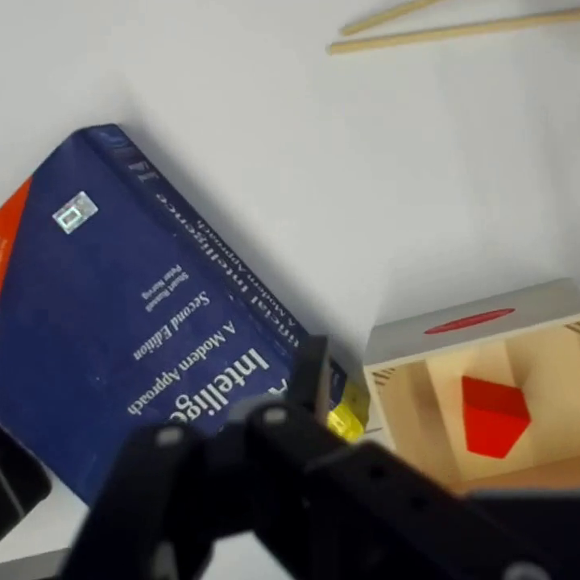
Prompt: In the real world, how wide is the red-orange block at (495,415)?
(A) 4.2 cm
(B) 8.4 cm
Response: A

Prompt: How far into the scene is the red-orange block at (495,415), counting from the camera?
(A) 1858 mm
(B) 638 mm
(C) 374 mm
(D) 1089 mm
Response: C

